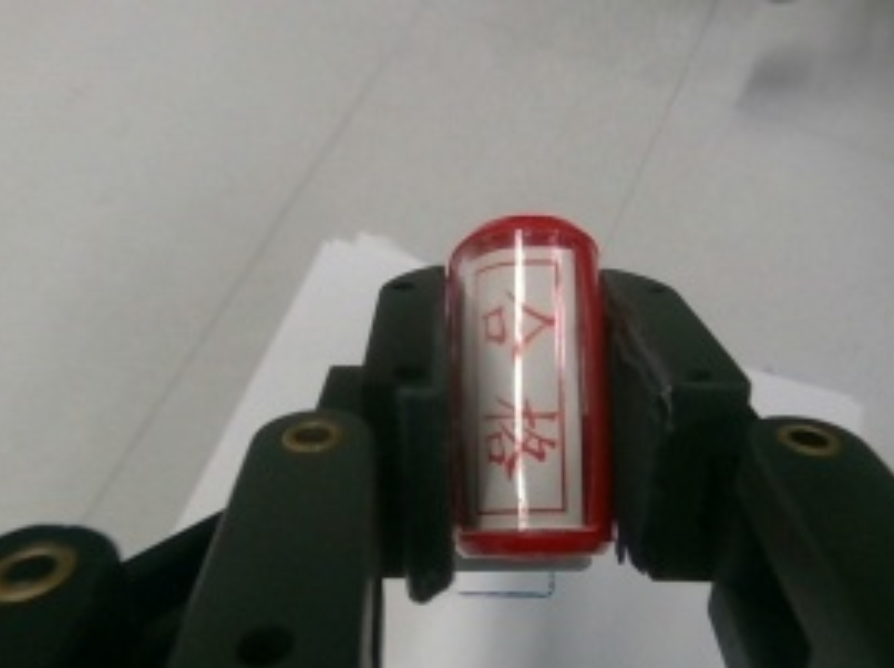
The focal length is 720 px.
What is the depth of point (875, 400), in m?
0.191
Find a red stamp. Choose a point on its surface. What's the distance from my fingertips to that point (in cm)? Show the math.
Where the fingertips would meet: at (504, 367), depth ≈ 10.8 cm
Red stamp: at (526, 387), depth ≈ 10.0 cm
Forward = object depth − fingertip depth = 10.0 − 10.8 = -0.8 cm
Right of the fingertips ≈ 0.3 cm
Down from the fingertips ≈ 0.3 cm
Distance = √(forward² + right² + down²) = √((-0.8)² + 0.3² + 0.3²) = 0.9 cm
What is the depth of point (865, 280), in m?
0.205
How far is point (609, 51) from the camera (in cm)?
23.9
